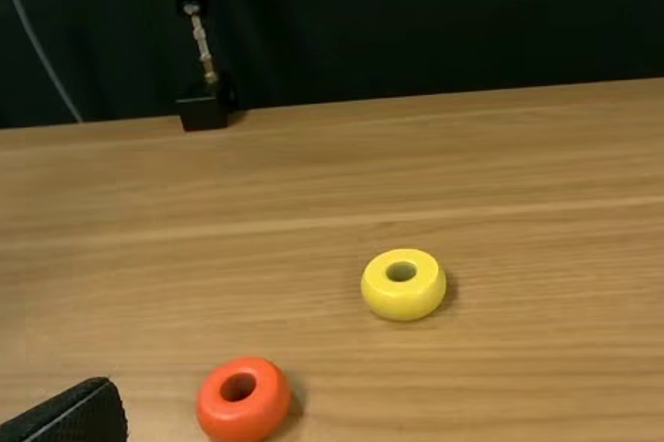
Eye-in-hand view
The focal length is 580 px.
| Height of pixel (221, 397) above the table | 0.8 in |
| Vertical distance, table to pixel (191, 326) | 0.0 in |
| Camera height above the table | 9.1 in |
